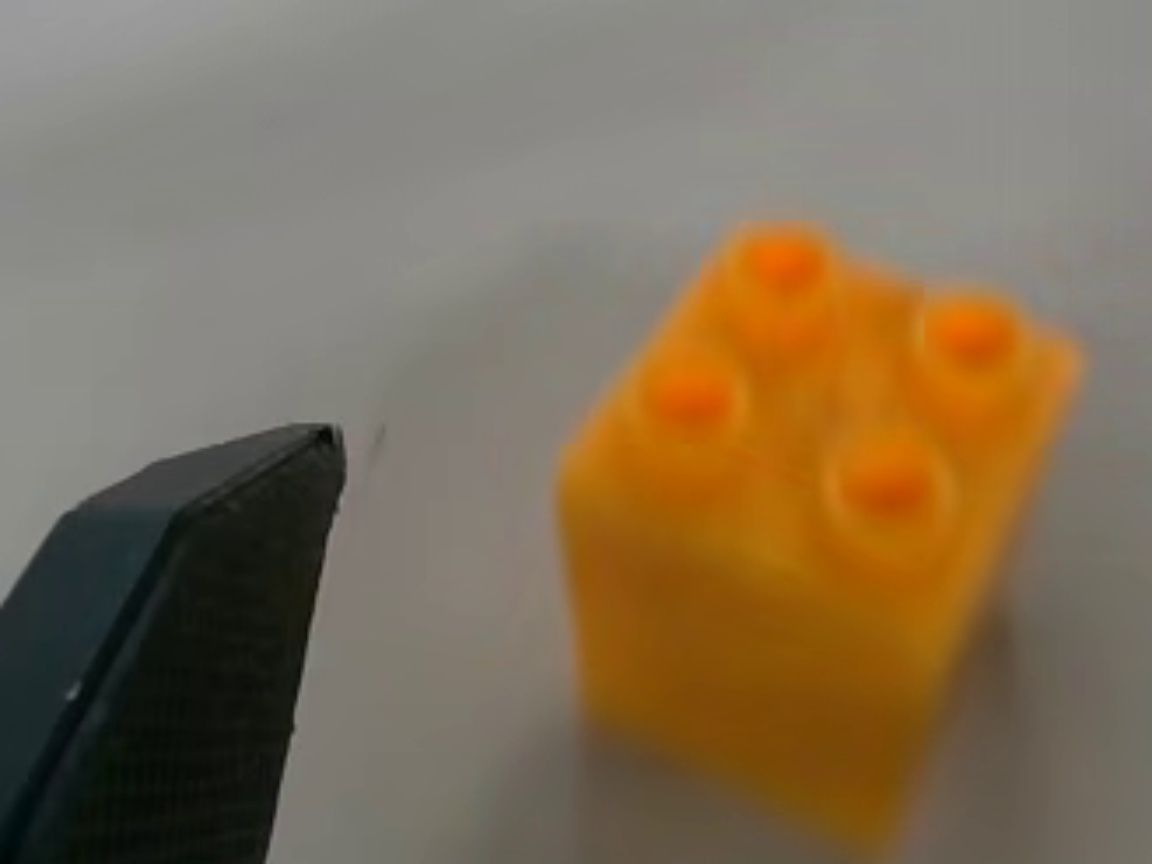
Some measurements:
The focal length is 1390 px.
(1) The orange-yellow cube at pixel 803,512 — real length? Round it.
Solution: I'd say 2 inches.
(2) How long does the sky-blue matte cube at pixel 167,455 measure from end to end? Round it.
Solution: I can't tell, because I don't see any sky-blue matte cube.
